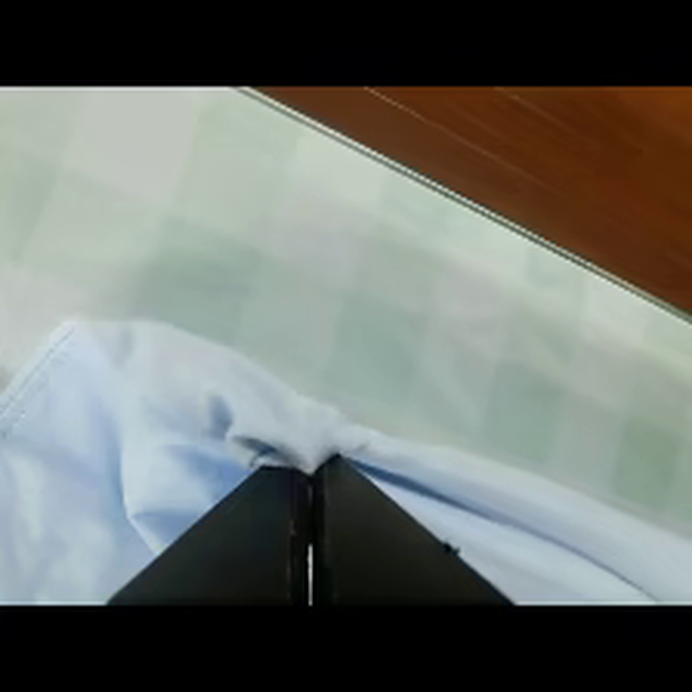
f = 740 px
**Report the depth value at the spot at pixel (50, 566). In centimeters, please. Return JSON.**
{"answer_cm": 24.2}

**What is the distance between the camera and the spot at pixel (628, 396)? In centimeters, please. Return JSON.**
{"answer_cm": 34.7}

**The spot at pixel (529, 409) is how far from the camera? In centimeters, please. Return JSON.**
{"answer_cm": 32.4}

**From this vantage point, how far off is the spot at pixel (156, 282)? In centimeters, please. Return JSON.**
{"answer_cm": 26.5}

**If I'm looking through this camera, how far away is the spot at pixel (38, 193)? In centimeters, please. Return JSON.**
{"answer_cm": 25.2}

